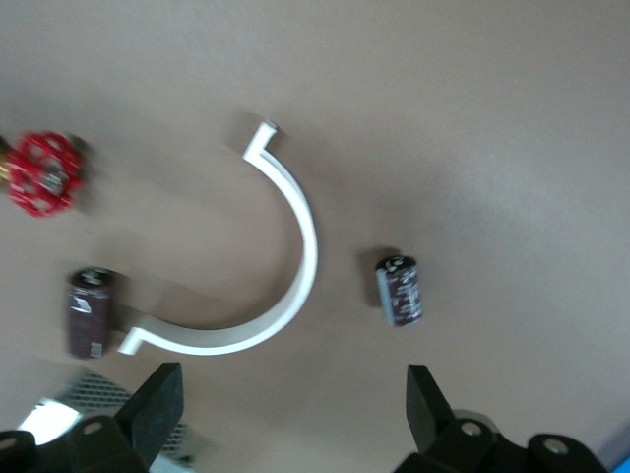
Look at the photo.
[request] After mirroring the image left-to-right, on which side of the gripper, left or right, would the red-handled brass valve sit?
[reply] Right
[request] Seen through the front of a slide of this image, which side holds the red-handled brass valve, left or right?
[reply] Left
